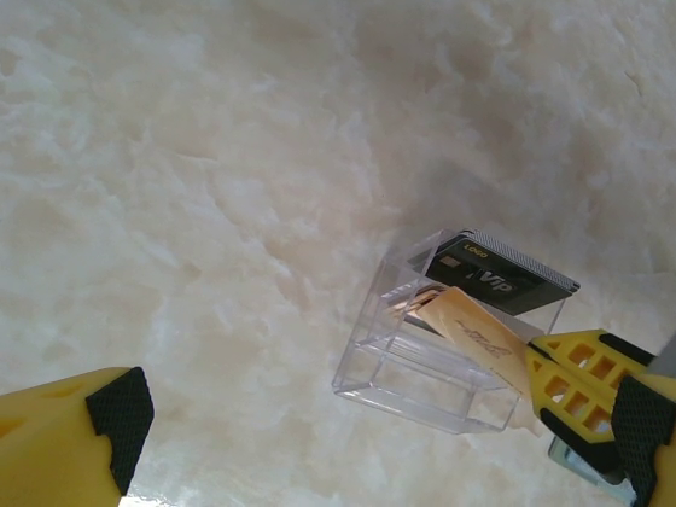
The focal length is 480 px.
- the card holder located at (417, 371) side relative to gripper (left/right): right
- the card holder located at (417, 371) approach depth from fingertips: 7 inches
